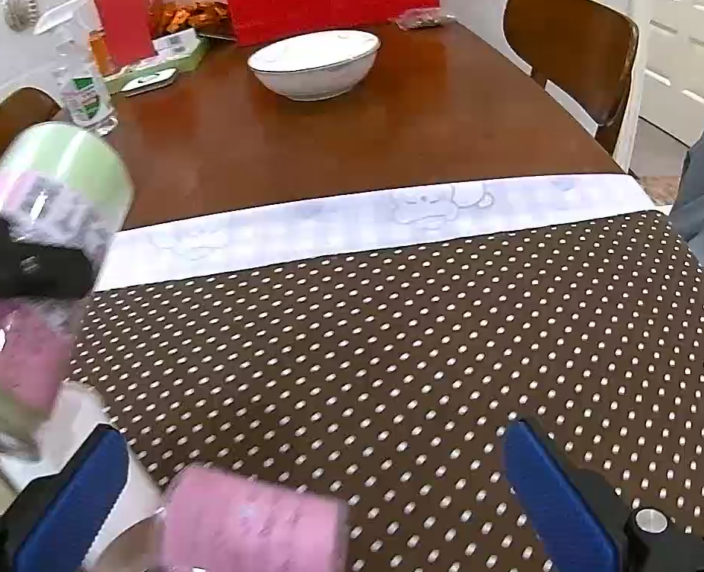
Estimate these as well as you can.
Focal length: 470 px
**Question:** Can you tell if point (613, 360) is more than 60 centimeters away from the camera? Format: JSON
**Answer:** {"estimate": false}

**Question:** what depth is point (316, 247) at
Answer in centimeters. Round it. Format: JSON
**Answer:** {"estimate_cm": 35}

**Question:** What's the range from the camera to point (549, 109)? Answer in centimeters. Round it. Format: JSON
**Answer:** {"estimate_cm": 48}

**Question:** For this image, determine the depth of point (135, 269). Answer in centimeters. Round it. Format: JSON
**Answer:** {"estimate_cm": 36}

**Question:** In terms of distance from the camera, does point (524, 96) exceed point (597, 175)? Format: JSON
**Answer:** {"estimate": true}

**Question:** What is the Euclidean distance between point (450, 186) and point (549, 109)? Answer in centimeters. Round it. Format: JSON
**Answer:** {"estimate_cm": 22}

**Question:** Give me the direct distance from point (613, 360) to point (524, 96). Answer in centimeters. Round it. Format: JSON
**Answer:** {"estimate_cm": 38}

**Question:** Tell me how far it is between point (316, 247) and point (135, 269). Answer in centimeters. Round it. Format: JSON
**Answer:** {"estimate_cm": 16}

